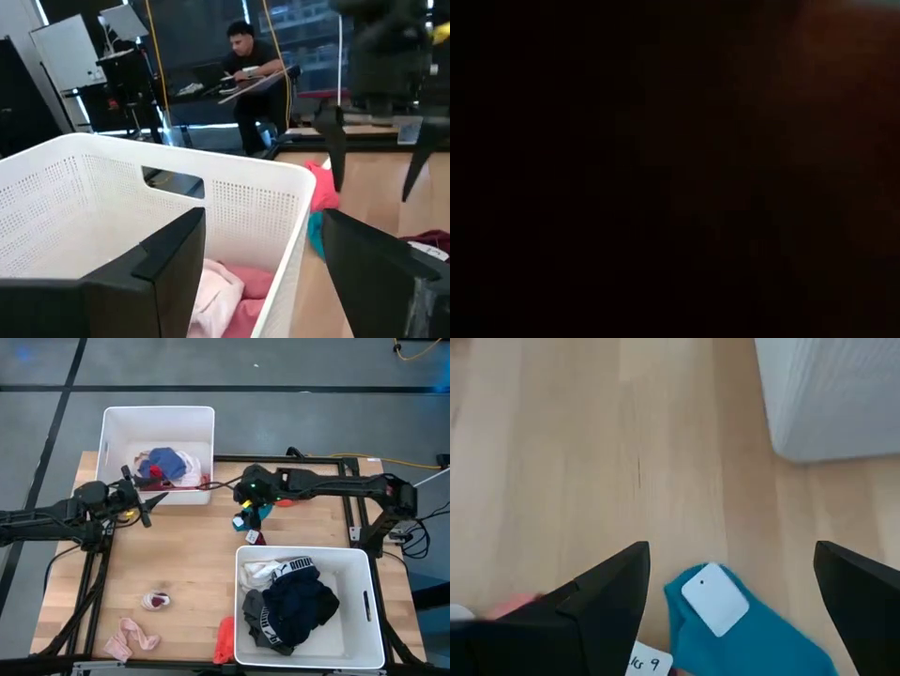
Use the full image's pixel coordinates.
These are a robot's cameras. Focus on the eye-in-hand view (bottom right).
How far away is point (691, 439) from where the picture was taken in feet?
0.959

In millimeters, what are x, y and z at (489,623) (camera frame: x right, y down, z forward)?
(-23, 14, 40)

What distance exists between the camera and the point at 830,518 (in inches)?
10.62

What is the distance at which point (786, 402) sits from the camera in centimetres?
17.6

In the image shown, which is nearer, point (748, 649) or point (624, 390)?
point (748, 649)

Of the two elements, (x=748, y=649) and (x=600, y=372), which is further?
(x=600, y=372)

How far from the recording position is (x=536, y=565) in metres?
0.264

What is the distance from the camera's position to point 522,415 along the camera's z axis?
302 millimetres

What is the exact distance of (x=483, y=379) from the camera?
0.312 m

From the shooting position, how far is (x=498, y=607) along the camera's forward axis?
0.256m

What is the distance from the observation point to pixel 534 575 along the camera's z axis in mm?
262

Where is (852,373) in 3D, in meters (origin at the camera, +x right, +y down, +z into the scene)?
(0.088, -0.066, 0.141)

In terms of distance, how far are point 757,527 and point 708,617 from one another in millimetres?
91

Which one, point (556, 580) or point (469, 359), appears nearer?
point (556, 580)

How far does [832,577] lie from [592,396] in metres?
0.285

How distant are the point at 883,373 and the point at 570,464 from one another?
248mm

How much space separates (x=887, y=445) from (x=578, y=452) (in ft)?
0.863
